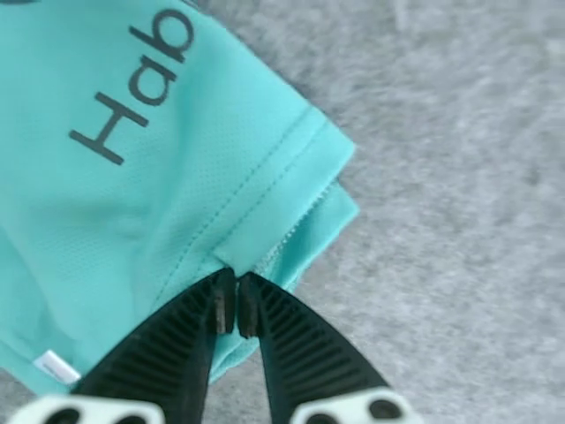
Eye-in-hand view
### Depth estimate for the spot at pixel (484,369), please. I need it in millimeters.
162 mm

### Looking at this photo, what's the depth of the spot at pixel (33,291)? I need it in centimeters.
13.6 cm

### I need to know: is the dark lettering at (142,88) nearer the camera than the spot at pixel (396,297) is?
yes

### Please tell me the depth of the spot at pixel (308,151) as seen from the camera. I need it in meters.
0.120 m

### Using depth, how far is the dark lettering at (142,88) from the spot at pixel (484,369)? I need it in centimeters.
16.5 cm

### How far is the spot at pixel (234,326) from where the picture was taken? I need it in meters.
0.120 m

